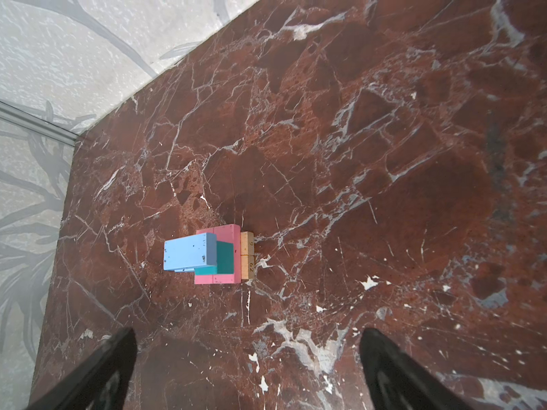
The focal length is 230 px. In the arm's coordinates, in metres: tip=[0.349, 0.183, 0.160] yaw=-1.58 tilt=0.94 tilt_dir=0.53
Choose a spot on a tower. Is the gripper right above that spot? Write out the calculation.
Tower: pixel (206, 254)
Where the gripper would land: (335, 306)
Offset right in the picture ≈ -0.090 m
Offset up in the picture ≈ 0.044 m
Picture right, in the arm's axes = (cos(yaw), sin(yaw)) = (cos(-1.58), sin(-1.58)) = (-0.009, -1.000)
Picture up, in the arm's axes = (-sin(yaw), cos(yaw)) = (1.000, -0.009)
Move = offset right × picture right + offset up × picture up = -0.090 × (-0.009, -1.000) + 0.044 × (1.000, -0.009) = (0.045, 0.090) m
New position = tip + move = (0.349, 0.183) + (0.045, 0.090) = (0.394, 0.273) m
Length of the move = √(0.045² + 0.090²) = 0.101 m
Lined up (within 0.02 m)? 0.101 ≥ 0.02, so no
